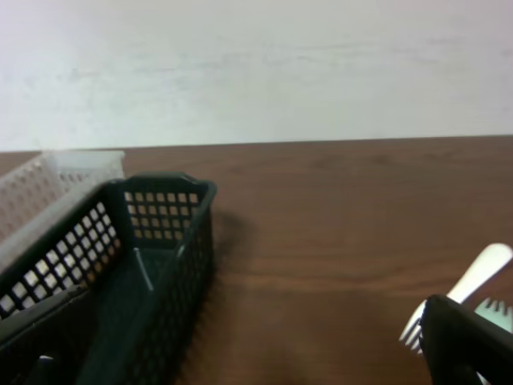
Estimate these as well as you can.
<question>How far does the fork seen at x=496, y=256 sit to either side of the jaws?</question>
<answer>225 millimetres right.</answer>
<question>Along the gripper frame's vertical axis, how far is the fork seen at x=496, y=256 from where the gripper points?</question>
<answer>119 millimetres down.</answer>
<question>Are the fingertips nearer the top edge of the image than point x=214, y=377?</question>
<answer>Yes.</answer>
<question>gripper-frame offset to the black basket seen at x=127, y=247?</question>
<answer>144 millimetres left, 144 millimetres down and 249 millimetres forward.</answer>
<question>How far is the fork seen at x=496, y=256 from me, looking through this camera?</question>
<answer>Roughly 324 millimetres.</answer>
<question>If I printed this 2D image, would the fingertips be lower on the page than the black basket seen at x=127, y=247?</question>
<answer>Yes.</answer>
